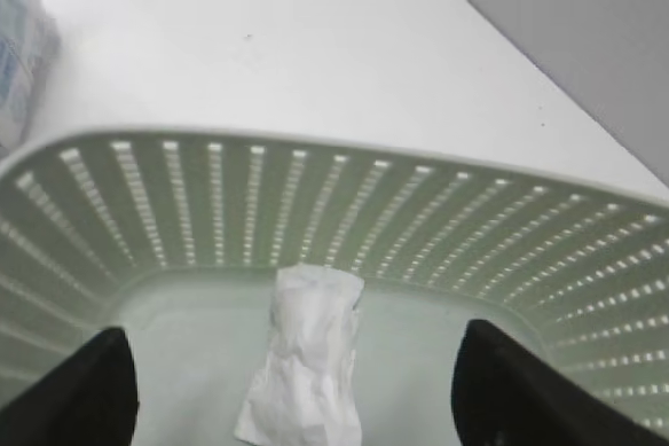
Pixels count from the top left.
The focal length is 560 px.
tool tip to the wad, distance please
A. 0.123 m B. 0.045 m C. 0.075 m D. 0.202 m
C. 0.075 m

